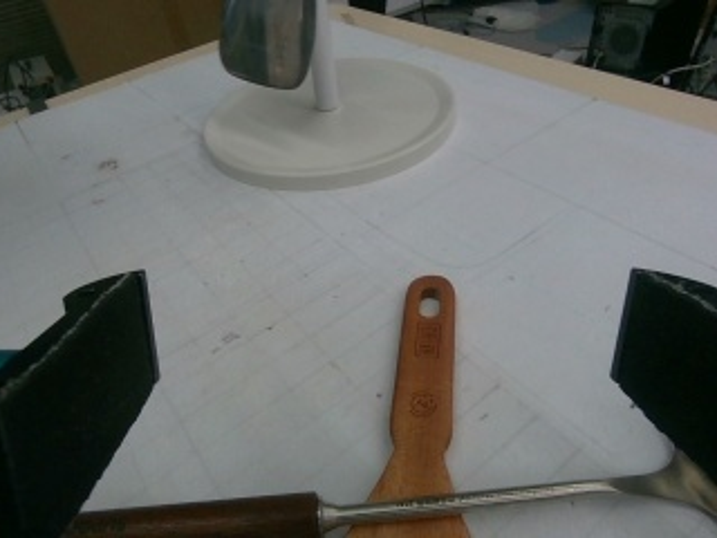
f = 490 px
Of the wooden spatula at [424, 368] and the wood-handled metal spoon at [227, 516], is the latter farther from the camera?
=> no
Of the spot at pixel [485, 411] and the spot at pixel [343, 274], is the latter farther from the camera?
=> yes
Of the spot at pixel [397, 501] and the spot at pixel [525, 104], is the latter farther from the camera?
=> yes
Of the spot at pixel [252, 229] and the spot at pixel [702, 350], is the latter farther from the camera?
=> no
How far does the spot at pixel [140, 25] lie from the point of view of this shot, in mm?
=> 1648
What's the straight distance from the wooden spatula at [424, 368] over to the spot at pixel [525, 104], in mm?
=> 279
The wood-handled metal spoon at [227, 516] and the spot at pixel [140, 25]: distance, in mm?
=> 1895
